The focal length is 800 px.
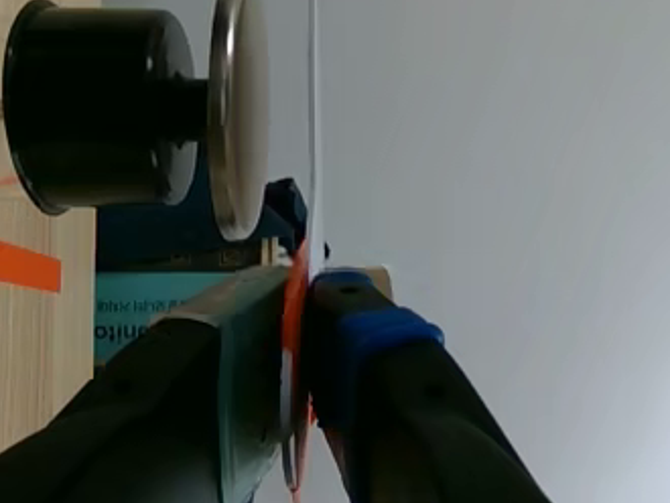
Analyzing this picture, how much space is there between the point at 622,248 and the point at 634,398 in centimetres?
32.8

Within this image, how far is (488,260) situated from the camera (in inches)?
45.29

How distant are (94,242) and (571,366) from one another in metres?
0.94

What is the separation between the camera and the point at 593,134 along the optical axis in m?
1.02

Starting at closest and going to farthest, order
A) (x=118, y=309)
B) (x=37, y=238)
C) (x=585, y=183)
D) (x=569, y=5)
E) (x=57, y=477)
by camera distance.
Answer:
1. (x=57, y=477)
2. (x=37, y=238)
3. (x=118, y=309)
4. (x=569, y=5)
5. (x=585, y=183)

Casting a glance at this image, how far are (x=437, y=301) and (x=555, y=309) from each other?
183mm

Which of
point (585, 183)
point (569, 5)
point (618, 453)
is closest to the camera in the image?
point (569, 5)

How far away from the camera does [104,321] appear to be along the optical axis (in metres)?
0.59

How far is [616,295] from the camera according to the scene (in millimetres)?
1179

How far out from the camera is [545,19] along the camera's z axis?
0.94 metres

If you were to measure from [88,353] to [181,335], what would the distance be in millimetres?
442

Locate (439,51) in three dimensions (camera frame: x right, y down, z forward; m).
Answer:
(0.128, -0.244, 0.972)

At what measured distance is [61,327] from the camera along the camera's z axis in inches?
18.57

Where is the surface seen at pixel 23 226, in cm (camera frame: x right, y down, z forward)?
(-16.3, -1.3, 42.3)

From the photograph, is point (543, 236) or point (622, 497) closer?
point (543, 236)

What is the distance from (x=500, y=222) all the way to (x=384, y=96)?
251 millimetres

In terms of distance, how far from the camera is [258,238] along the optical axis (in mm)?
609

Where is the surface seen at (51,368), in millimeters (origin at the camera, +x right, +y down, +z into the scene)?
(-160, 66, 456)

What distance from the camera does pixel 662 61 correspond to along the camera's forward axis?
3.166 feet

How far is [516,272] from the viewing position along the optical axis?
116.1 centimetres

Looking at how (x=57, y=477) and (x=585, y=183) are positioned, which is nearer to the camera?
(x=57, y=477)

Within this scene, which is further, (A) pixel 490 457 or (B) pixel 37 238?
(B) pixel 37 238

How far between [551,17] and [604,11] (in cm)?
6.3
